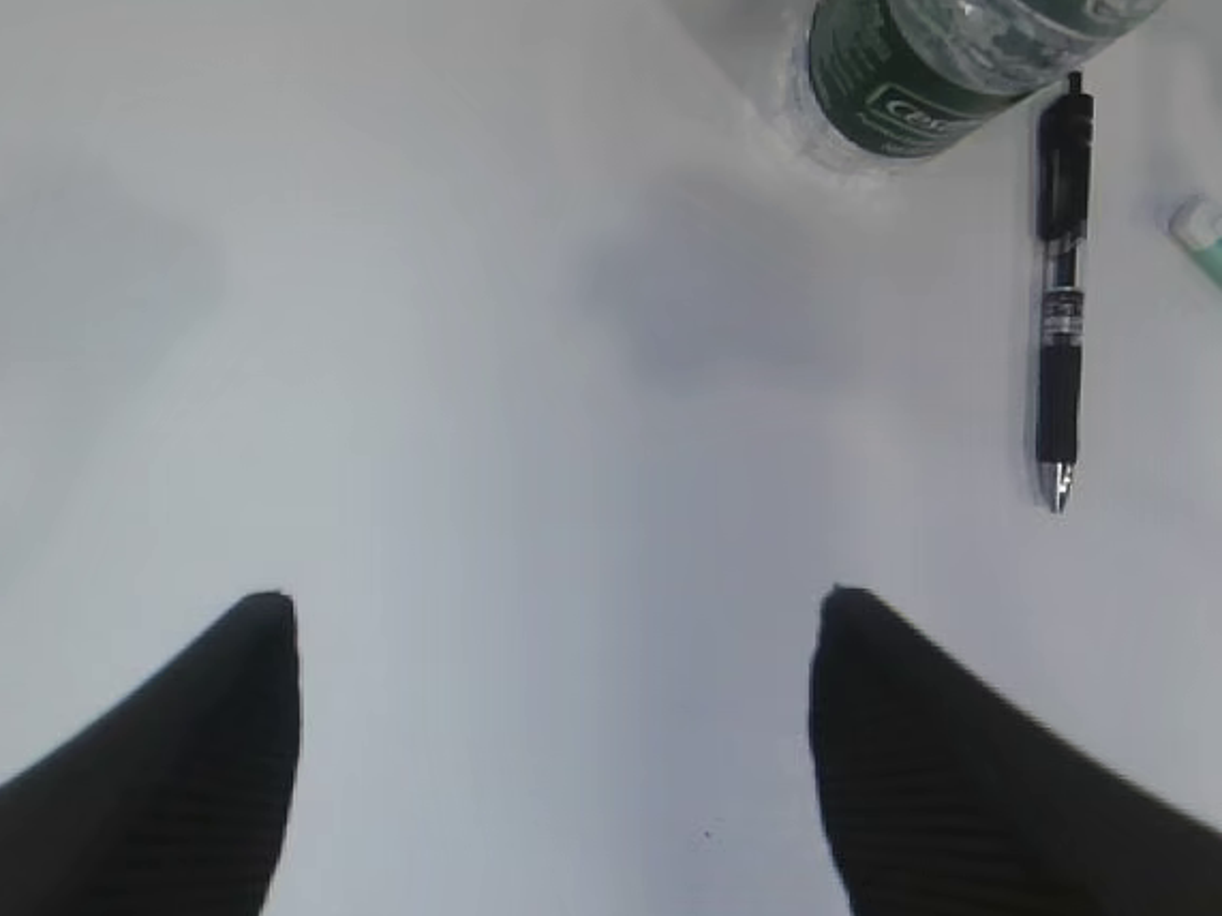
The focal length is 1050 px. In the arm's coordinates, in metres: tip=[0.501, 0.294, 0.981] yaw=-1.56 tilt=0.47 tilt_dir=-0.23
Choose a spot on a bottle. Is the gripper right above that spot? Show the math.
Bottle: at (972, 7)
Where the gripper would land: (465, 547)
Gap right in the picture ≈ 0.111 m
Gap up in the picture ≈ 0.133 m
Picture right, in the arm's axes = (cos(yaw), sin(yaw)) = (cos(-1.56), sin(-1.56)) = (0.011, -1.000)
Picture up, in the arm's axes = (-sin(yaw), cos(yaw)) = (1.000, 0.011)
Move = gap right × picture right + gap up × picture up = 0.111 × (0.011, -1.000) + 0.133 × (1.000, 0.011) = (0.134, -0.110) m
Target = tip + move = (0.501, 0.294) + (0.134, -0.110) = (0.635, 0.184) m
Distance to move = √(0.134² + (-0.110)²) = 0.173 m
Lined up (within 0.02 m)? 0.173 ≥ 0.02, so no
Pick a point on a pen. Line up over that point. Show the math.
Pen: at (1066, 123)
Where the gripper would land: (465, 547)
Gap right in the picture ≈ 0.197 m
Gap up in the picture ≈ 0.141 m
Picture right, in the arm's axes = (cos(yaw), sin(yaw)) = (cos(-1.56), sin(-1.56)) = (0.011, -1.000)
Picture up, in the arm's axes = (-sin(yaw), cos(yaw)) = (1.000, 0.011)
Move = gap right × picture right + gap up × picture up = 0.197 × (0.011, -1.000) + 0.141 × (1.000, 0.011) = (0.143, -0.195) m
Target = tip + move = (0.501, 0.294) + (0.143, -0.195) = (0.644, 0.099) m
Distance to move = √(0.143² + (-0.195)²) = 0.242 m
Already lined up (within 0.02 m)? 0.242 ≥ 0.02, so no
